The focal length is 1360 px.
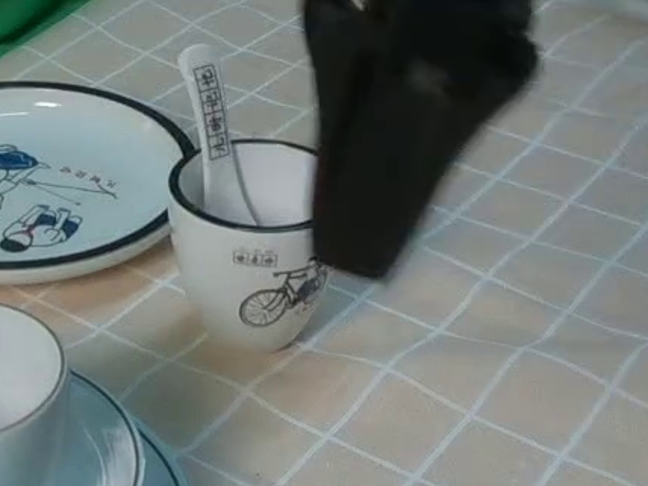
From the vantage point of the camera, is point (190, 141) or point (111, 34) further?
point (111, 34)

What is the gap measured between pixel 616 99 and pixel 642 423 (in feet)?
0.98

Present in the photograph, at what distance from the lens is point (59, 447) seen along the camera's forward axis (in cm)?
44.9

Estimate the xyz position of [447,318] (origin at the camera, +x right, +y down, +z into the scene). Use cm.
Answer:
(5.6, 3.5, 64.0)

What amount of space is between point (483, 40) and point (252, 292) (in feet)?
0.82

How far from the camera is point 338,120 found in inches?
13.66

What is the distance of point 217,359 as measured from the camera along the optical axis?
0.60 metres

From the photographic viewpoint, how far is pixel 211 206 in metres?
0.60

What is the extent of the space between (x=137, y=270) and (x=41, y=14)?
29.0 cm

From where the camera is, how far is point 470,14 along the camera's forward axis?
13.08 inches

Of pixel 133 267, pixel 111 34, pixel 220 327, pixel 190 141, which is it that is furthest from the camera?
pixel 111 34

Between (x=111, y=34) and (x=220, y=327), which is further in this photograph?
(x=111, y=34)

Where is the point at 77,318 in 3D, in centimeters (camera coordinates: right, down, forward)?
(-11.1, 3.4, 61.2)

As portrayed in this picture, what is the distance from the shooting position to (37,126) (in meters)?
0.74

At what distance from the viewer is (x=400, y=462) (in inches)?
21.76

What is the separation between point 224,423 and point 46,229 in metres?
0.16

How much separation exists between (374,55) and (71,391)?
0.21 meters

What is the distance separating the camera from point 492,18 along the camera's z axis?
1.098 ft

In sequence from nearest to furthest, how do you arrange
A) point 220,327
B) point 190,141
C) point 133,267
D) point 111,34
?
point 220,327 → point 133,267 → point 190,141 → point 111,34

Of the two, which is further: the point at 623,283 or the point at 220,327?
the point at 623,283

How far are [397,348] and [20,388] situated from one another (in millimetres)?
206

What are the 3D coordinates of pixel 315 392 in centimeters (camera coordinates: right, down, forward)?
(-0.3, 6.4, 58.4)

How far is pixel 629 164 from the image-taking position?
0.78m
